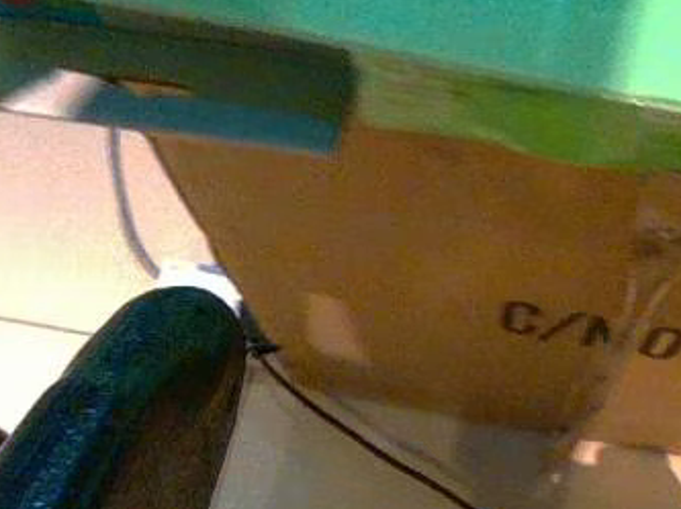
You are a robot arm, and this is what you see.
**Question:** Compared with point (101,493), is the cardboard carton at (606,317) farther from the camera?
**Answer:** Yes.

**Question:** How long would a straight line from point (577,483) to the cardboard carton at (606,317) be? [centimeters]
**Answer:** 27.9cm.

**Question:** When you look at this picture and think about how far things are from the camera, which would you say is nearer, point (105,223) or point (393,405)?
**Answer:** Point (393,405).

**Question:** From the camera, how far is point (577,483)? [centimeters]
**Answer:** 64.2cm.

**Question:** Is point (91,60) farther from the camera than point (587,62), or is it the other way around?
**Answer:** Point (91,60).

